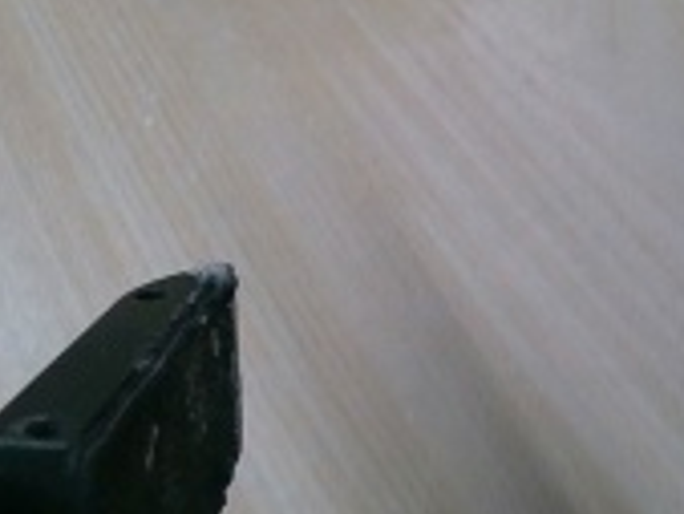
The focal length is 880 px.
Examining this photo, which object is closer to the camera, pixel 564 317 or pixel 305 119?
pixel 564 317

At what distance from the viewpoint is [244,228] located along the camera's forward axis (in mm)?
174

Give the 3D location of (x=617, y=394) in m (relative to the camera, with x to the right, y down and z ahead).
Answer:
(0.050, 0.025, 0.153)

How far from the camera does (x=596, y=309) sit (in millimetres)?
159

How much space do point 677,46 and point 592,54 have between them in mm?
18

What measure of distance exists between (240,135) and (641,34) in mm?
85

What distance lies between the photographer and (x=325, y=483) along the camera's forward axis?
15.5cm

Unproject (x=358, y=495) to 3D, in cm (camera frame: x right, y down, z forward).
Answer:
(0.3, 4.1, 15.4)

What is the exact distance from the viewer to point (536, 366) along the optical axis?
0.514ft

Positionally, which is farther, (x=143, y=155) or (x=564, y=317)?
(x=143, y=155)

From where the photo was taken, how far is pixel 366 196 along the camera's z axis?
0.173 meters

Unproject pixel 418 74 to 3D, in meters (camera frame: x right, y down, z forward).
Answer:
(0.016, -0.037, 0.180)

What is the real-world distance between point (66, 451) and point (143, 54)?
0.453 ft

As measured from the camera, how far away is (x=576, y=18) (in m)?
0.180

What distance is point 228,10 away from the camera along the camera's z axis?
0.192 m

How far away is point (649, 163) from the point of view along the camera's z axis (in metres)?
0.167

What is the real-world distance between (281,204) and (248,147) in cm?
1.4

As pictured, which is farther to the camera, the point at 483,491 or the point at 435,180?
the point at 435,180

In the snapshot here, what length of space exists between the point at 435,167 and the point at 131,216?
0.197 feet

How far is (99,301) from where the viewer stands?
0.173m
